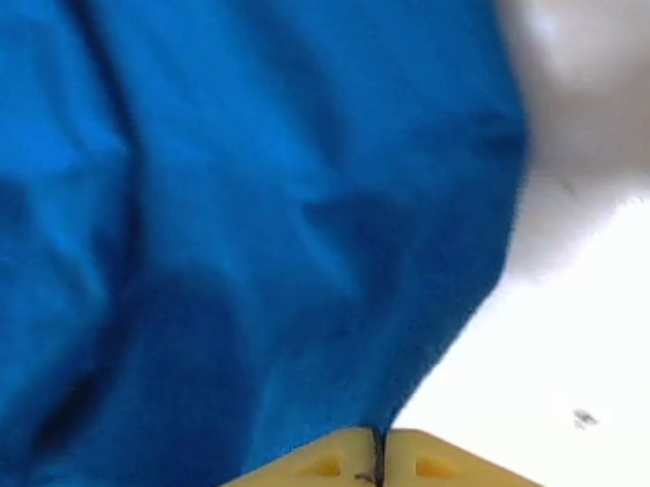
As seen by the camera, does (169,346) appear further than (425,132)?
Yes

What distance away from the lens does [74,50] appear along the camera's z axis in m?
0.17

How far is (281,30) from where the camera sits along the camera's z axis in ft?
0.45

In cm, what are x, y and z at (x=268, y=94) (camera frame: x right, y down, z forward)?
(-1.1, -3.0, 14.3)

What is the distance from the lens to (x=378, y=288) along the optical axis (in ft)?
0.47

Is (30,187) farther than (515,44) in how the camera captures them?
Yes

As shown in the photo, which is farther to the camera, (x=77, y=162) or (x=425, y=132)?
(x=77, y=162)

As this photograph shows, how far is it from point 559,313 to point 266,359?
6.4 centimetres

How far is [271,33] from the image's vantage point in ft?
0.45

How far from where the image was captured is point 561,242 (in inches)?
5.13

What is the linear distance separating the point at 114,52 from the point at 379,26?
66 millimetres

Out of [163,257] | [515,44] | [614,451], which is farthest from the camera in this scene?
[163,257]

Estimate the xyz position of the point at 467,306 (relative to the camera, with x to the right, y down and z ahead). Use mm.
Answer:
(27, 12, 134)

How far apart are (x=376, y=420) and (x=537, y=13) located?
0.07 m

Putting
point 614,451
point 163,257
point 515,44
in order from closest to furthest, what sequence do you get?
point 515,44
point 614,451
point 163,257

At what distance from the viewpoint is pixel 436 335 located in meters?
0.13

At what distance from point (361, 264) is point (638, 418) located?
0.06 m

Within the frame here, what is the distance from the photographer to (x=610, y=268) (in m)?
0.13

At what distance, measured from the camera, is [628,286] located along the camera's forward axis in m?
0.13

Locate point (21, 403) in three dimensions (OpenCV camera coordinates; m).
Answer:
(-0.069, 0.036, 0.172)

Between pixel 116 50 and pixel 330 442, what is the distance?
0.354ft

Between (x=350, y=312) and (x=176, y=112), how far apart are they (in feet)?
0.19

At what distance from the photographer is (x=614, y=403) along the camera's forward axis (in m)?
0.14
